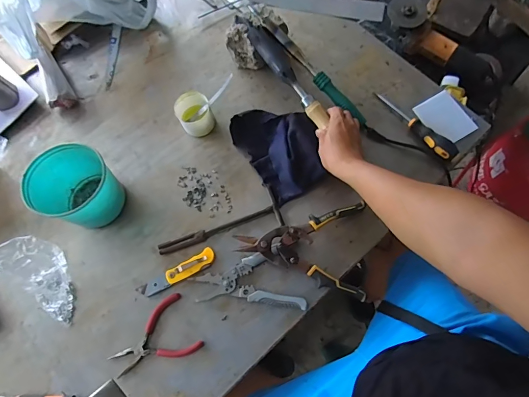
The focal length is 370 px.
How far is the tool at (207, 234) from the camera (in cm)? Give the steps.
Edge pixels: (160, 254), (273, 191)
Actual size across the line of sight ≈ 23.5 cm
Size in the image = √((273 − 160)² + (254 − 191)²) = 129 px
Depth = focal length × actual size / size in the image = 370 × 23.5 / 129 = 67.4 cm
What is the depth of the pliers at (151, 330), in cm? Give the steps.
Edge pixels: (179, 293), (118, 377)
Actual size across the line of sight ≈ 17.2 cm
Size in the image = √((179 − 118)² + (377 − 293)²) = 104 px
Depth = focal length × actual size / size in the image = 370 × 17.2 / 104 = 61.2 cm
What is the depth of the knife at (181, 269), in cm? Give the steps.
Edge pixels: (142, 294), (215, 252)
Actual size across the line of sight ≈ 14.6 cm
Size in the image = √((215 − 142)² + (294 − 252)²) = 84 px
Depth = focal length × actual size / size in the image = 370 × 14.6 / 84 = 64.3 cm
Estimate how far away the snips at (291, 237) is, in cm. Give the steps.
Edge pixels: (236, 237), (364, 299)
Actual size across the line of sight ≈ 24.5 cm
Size in the image = √((364 − 236)² + (299 − 237)²) = 142 px
Depth = focal length × actual size / size in the image = 370 × 24.5 / 142 = 63.8 cm
